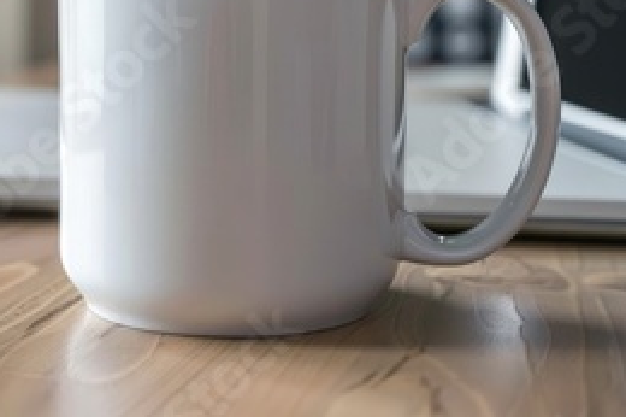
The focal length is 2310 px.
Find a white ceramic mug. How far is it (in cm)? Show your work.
Location: (256, 121)
Endpoints: (63, 121), (554, 121)
Span in the image = 554 - 63 = 491 px
Physical span ~ 11.6 cm
Distance = focal length * physical span / span in the image = 2310 * 11.6 / 491 = 54.6 cm
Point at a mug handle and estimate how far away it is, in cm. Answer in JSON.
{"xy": [538, 121], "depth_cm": 56.1}
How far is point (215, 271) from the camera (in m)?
0.54
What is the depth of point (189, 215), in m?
0.55
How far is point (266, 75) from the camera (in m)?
0.54
